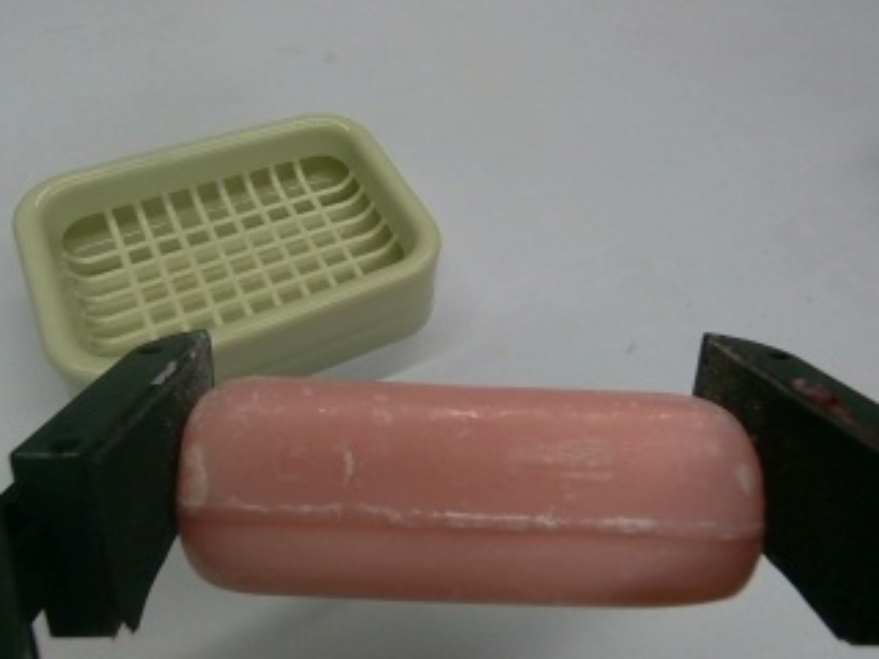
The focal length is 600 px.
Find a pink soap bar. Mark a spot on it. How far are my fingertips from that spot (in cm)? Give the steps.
Where the fingertips would meet: at (443, 369), depth: about 11.4 cm
Pink soap bar: at (383, 490), depth: about 6.8 cm
Forward = object depth - fingertip depth = 6.8 - 11.4 = -4.6 cm
Right of the fingertips: about -1.1 cm
Down from the fingertips: about 1.1 cm
Distance = sqrt(forward^2 + right^2 + down^2) = sqrt((-4.6)^2 + (-1.1)^2 + 1.1^2) = 4.9 cm
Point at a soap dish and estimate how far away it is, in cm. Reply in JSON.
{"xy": [254, 237], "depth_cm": 20.8}
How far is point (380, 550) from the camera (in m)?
0.068
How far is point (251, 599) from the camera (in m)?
0.158
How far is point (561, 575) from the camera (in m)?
0.069
